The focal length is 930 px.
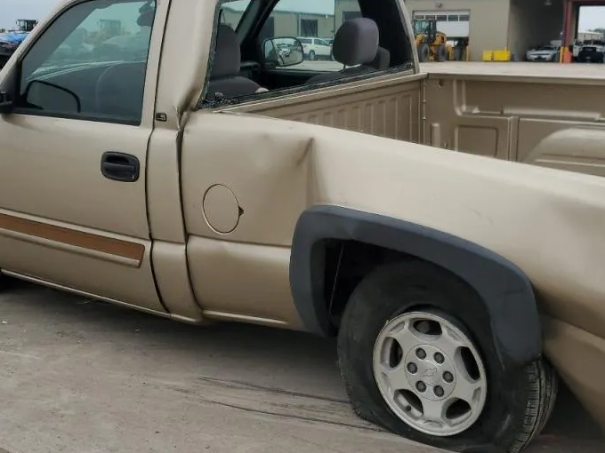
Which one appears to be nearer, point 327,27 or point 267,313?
point 267,313

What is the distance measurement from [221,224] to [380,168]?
78cm

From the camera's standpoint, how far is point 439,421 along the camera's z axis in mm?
3368

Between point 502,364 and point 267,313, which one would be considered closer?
point 502,364

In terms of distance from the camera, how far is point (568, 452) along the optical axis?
3.40m

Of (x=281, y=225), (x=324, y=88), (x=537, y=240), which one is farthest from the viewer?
(x=324, y=88)

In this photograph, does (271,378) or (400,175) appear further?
(271,378)

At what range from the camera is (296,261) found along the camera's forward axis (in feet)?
11.4

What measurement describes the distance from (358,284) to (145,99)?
121 cm

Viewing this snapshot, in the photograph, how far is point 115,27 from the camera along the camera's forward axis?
4.19 m

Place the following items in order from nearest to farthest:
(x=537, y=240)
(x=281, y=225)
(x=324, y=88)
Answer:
(x=537, y=240)
(x=281, y=225)
(x=324, y=88)

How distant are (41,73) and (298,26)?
1352 mm

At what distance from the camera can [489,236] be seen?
2.98 meters

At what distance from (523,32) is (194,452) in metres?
50.4

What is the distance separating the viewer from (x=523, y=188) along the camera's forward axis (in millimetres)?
2937

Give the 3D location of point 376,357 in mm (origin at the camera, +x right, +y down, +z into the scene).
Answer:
(278, 490, 3429)

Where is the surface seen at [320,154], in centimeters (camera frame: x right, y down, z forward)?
(7, -26, 339)

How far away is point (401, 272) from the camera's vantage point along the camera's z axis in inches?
129

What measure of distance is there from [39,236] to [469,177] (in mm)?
2289

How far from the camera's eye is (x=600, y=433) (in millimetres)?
3560

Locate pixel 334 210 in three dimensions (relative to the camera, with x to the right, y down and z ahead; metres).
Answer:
(0.12, -0.06, 3.31)

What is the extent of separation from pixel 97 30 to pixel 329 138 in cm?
146

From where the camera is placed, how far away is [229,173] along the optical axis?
364 cm
